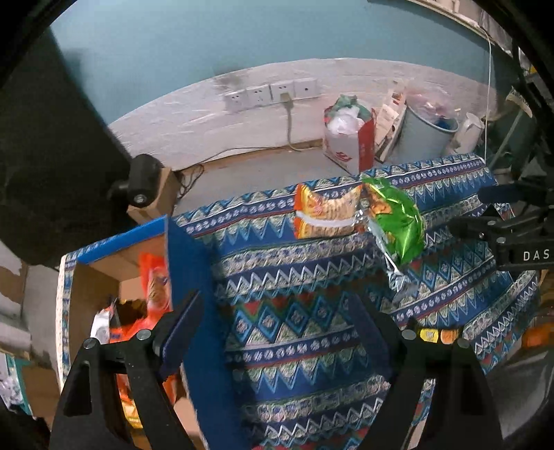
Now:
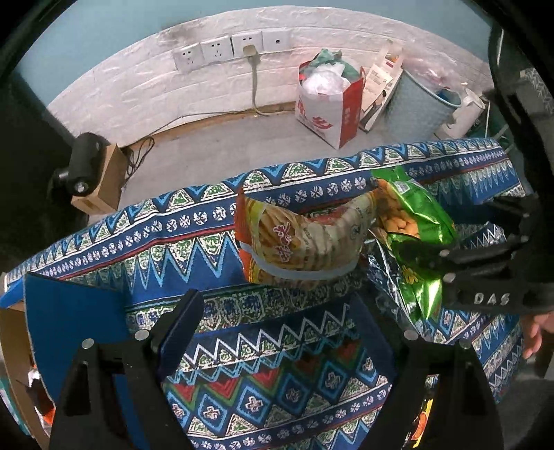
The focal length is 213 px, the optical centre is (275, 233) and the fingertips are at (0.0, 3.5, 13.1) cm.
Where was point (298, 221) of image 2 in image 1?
[323, 198]
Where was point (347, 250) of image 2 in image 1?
[346, 210]
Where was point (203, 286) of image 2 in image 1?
[271, 241]
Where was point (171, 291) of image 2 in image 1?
[252, 243]
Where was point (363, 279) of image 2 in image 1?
[362, 243]
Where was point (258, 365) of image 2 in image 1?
[301, 288]
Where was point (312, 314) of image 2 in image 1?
[334, 260]
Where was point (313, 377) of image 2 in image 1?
[335, 302]
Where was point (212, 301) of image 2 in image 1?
[276, 250]
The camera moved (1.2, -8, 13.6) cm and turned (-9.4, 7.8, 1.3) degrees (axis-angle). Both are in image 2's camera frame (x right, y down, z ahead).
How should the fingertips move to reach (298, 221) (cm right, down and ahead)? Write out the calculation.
Match in image 1: (323, 198)
Lens distortion: small
Corrected for the turn = (323, 198) rotated by (9.4, -7.8, -1.3) degrees = (293, 161)
Shift in y = 161 − 221 = -60 px
Pixels from centre = 161 − 233 = -72 px
Depth = (focal length × move down − pixels from centre × move ahead) ÷ shift = (213 × (-8) − (-72) × 13.6) ÷ (-60) = (-1704 − (-979.2)) ÷ (-60) = -724.8 ÷ (-60) = 12.1 cm
Right of the camera = (x − centre x) × depth ÷ focal length = (298 − 275) × 12.1 ÷ 213 = 1.3 cm
Down from the camera = (y − centre y) × depth ÷ focal length = (221 − 233) × 12.1 ÷ 213 = -0.7 cm
Offset = (right, down, depth) − fingertips = (1.3, -0.7, 12.1) − (0.0, 3.5, 13.1) = (1.3, -4.2, -1.0) cm
Between the fingers? no
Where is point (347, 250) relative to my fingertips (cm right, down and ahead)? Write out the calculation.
Match in image 1: (346, 210)
Lens distortion: small
Corrected for the turn = (346, 210) rotated by (9.4, -7.8, -1.3) degrees = (316, 174)
Shift in y = 174 − 250 = -76 px
Pixels from centre = 174 − 233 = -59 px
Depth = (focal length × move down − pixels from centre × move ahead) ÷ shift = (213 × (-8) − (-59) × 13.6) ÷ (-76) = (-1704 − (-802.4)) ÷ (-76) = -901.6 ÷ (-76) = 11.9 cm
Right of the camera ≈ 4.2 cm
Down from the camera ≈ 1.0 cm
Offset = (right, down, depth) − fingertips = (4.2, 1.0, 11.9) − (0.0, 3.5, 13.1) = (4.2, -2.5, -1.2) cm
Between the fingers? no
